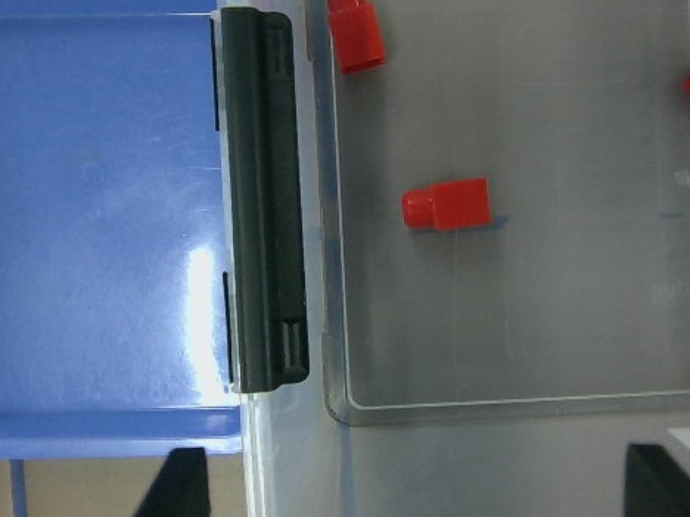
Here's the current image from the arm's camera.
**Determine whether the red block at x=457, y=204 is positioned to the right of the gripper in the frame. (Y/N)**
Y

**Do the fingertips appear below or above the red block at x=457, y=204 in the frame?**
In the frame, the fingertips are below the red block at x=457, y=204.

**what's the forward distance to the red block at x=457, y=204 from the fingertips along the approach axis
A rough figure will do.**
Around 0.30 meters forward.

